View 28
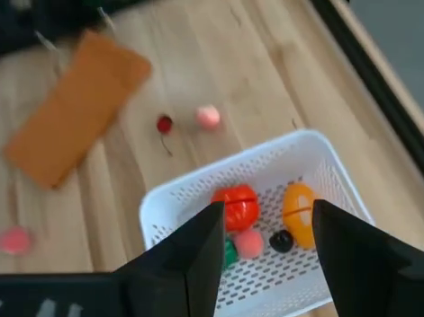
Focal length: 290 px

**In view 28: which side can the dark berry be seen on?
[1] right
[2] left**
1

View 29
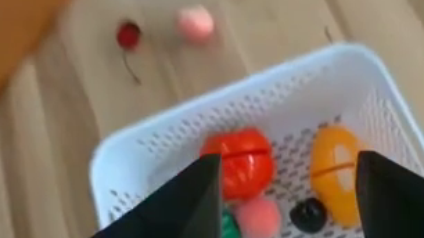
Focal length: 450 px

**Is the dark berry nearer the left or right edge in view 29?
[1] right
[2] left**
1

